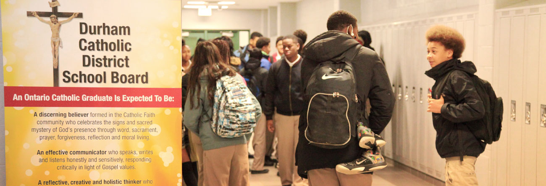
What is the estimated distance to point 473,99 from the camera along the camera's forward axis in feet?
10.2

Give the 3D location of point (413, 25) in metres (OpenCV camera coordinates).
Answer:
(1.63, -0.78, 5.96)

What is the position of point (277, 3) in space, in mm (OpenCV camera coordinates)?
(117, -2376, 13578)

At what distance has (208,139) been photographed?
12.1ft

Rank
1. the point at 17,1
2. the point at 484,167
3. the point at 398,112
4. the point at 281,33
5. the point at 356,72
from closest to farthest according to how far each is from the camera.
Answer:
1. the point at 17,1
2. the point at 356,72
3. the point at 484,167
4. the point at 398,112
5. the point at 281,33

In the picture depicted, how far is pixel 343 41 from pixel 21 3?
166 centimetres

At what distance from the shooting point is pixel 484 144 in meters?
3.26

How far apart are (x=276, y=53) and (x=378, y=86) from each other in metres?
6.02

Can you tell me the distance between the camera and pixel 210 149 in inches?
145

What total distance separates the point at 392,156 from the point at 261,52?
7.39 ft

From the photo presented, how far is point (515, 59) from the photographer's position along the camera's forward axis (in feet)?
14.5

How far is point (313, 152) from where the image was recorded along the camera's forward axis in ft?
9.62

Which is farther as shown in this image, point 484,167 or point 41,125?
point 484,167

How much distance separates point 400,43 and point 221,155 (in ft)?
11.2

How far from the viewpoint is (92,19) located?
2.41 meters

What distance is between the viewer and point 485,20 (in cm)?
473

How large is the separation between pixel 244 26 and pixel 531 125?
41.1ft

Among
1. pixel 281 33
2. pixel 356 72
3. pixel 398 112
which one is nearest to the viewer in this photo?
pixel 356 72

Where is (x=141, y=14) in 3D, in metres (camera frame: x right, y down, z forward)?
(-0.62, -0.37, 2.43)

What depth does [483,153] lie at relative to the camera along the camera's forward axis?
487 cm

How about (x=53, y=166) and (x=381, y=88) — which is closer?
(x=53, y=166)

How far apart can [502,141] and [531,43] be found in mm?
939

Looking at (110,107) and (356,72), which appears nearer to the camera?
(110,107)
